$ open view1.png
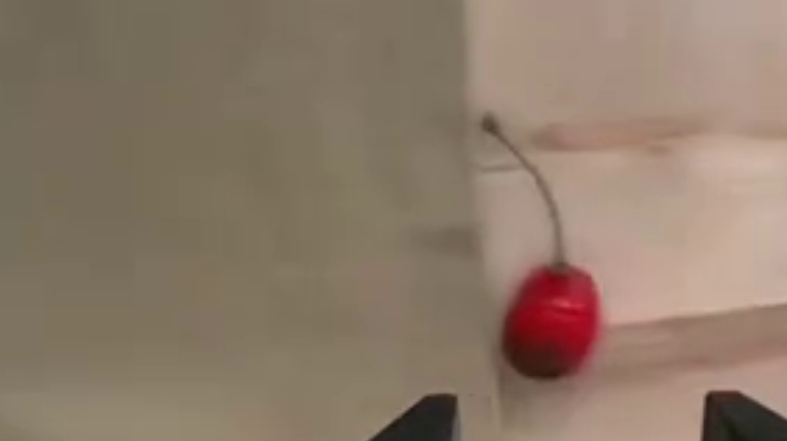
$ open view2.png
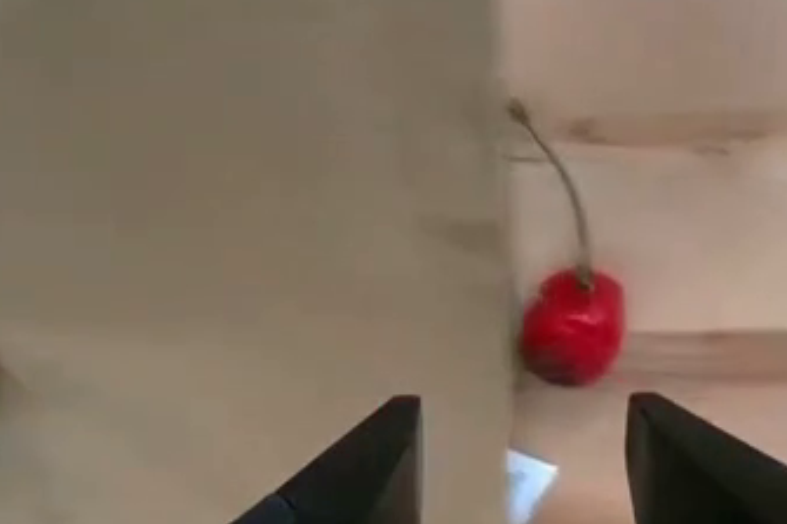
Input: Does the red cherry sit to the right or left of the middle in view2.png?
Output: Right
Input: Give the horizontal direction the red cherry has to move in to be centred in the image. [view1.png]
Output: Left
